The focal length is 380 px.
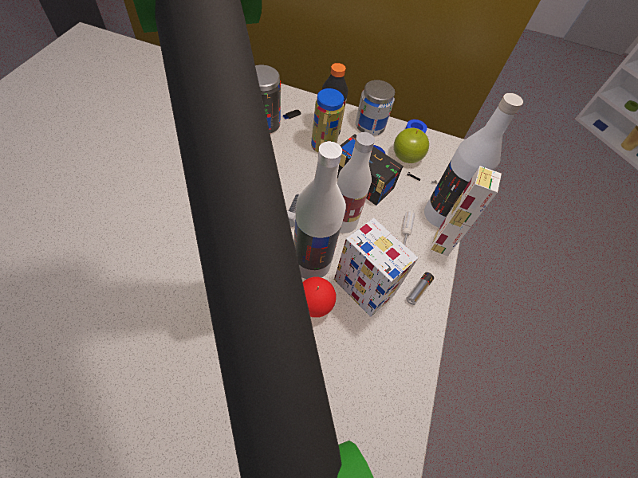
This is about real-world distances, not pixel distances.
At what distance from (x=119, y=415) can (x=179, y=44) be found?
1.772ft

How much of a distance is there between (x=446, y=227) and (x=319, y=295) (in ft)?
0.91

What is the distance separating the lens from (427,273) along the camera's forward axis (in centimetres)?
72.9

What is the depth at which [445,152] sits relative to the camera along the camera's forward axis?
941 millimetres

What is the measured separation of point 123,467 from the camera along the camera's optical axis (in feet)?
1.76

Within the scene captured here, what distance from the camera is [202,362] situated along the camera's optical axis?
621 millimetres

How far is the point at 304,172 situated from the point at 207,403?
0.51m

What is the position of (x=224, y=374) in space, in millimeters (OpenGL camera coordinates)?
(-63, -91, -254)

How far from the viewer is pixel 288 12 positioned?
42.30 inches

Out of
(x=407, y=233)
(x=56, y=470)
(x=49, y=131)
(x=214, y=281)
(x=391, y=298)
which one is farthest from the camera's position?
(x=49, y=131)

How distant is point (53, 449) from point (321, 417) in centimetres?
51.0

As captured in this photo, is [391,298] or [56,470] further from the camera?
[391,298]

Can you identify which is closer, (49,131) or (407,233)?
(407,233)

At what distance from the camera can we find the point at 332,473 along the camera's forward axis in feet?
0.79

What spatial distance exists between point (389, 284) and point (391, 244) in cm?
6.6

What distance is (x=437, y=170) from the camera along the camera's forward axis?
90.5 centimetres

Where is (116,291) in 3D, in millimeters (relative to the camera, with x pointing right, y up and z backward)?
(-357, -92, -671)

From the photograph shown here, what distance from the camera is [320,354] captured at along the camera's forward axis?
2.118 ft

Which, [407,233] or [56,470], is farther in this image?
[407,233]

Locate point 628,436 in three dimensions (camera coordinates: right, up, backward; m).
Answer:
(1.001, -0.638, -1.227)

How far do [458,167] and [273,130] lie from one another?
44.4 cm

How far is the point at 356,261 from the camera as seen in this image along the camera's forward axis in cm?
61.6

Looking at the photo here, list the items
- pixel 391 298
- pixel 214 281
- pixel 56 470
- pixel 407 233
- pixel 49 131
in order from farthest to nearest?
pixel 49 131 > pixel 407 233 > pixel 391 298 > pixel 56 470 > pixel 214 281
